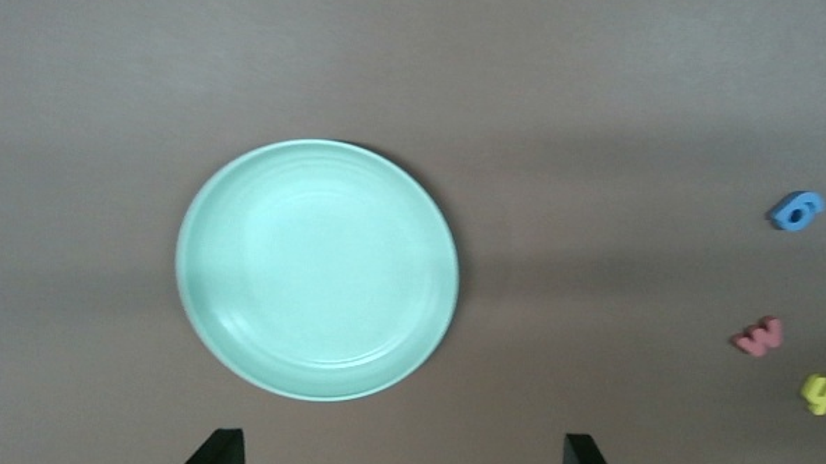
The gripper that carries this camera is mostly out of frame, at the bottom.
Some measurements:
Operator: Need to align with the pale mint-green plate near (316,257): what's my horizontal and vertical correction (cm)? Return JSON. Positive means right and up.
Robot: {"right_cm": -8.3, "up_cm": 3.9}
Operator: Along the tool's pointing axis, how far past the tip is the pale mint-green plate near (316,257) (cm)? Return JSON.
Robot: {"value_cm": 24.7}
